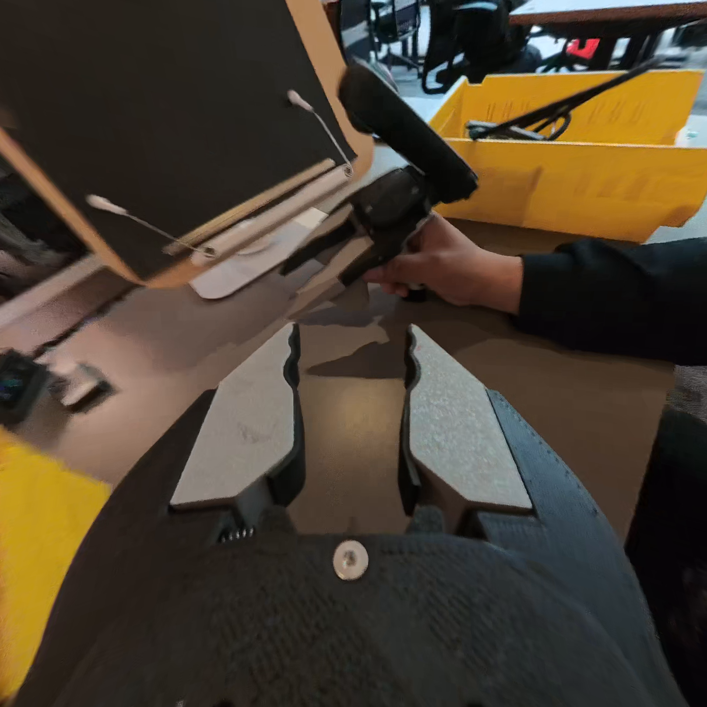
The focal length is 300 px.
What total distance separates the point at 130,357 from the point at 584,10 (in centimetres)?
184.7

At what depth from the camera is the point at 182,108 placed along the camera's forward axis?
0.275m

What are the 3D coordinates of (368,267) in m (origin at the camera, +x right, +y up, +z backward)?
(0.012, 0.069, -0.238)

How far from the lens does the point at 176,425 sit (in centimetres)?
8.0

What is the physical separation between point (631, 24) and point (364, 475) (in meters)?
1.854

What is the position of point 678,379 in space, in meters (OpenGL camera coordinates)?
(1.105, -0.090, -1.009)

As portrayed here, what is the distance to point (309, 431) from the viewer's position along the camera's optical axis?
0.885 ft

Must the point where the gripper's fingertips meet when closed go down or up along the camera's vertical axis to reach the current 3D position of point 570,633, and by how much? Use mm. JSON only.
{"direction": "down", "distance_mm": 55}

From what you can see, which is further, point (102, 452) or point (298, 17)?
point (298, 17)

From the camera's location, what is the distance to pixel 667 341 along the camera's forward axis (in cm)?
24.6

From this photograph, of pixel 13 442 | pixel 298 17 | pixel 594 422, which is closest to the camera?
pixel 13 442

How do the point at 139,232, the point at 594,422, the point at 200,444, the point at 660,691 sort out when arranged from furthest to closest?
the point at 139,232 → the point at 594,422 → the point at 200,444 → the point at 660,691

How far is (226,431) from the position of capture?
0.078 meters

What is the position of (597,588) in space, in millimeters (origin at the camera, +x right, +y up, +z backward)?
(41, -40, -50)

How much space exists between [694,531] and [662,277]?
0.270 meters

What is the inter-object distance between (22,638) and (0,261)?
307.3 centimetres

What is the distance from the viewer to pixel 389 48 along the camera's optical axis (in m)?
3.131

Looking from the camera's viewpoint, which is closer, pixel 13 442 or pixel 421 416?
pixel 421 416

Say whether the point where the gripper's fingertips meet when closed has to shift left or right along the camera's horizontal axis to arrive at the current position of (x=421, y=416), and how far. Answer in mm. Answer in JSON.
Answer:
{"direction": "right", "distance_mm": 20}

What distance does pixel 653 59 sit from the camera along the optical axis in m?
0.307

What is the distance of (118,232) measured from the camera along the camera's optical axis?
26.5cm

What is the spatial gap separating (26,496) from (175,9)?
1.318 feet

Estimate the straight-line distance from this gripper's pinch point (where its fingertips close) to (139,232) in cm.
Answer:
25.0

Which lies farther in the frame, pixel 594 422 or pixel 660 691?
pixel 594 422

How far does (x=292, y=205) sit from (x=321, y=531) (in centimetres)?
31.5

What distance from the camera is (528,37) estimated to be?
59.48 inches

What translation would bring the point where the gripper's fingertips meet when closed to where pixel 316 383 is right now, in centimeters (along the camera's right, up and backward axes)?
(-3.6, -4.5, -14.5)
